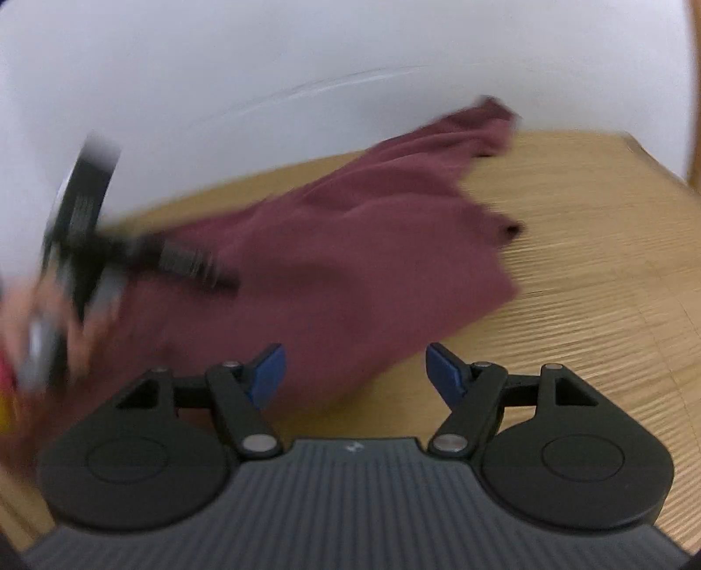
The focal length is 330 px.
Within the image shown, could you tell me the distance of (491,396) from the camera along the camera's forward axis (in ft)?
0.26

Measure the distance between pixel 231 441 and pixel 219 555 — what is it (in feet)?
0.10

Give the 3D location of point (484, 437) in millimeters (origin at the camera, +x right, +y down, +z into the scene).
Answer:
(29, 31, 65)

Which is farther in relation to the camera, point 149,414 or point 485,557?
point 149,414

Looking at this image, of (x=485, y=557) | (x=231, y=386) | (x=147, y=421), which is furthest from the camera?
(x=231, y=386)

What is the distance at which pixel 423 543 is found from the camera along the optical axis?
0.04 metres

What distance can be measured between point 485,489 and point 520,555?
1.6 cm

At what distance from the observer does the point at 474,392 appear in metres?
0.08

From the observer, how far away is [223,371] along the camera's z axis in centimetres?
9.5

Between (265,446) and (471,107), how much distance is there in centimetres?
63.2

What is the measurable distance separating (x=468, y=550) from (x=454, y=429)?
32mm

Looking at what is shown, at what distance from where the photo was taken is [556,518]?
1.47 inches

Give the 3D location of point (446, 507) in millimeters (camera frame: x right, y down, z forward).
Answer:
(15, 33, 44)

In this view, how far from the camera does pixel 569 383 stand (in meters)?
0.08

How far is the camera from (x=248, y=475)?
0.05m

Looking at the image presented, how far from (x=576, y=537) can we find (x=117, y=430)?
94mm

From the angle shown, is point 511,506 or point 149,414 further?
point 149,414

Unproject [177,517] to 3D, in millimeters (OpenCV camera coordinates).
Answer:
(-30, 35, 39)

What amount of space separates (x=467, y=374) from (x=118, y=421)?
10.5 centimetres

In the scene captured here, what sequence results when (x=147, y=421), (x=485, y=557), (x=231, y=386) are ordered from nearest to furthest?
(x=485, y=557) → (x=147, y=421) → (x=231, y=386)

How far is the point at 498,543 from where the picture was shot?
1.39 inches

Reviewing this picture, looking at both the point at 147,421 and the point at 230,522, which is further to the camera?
the point at 147,421

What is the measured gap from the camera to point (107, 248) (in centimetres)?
16.3
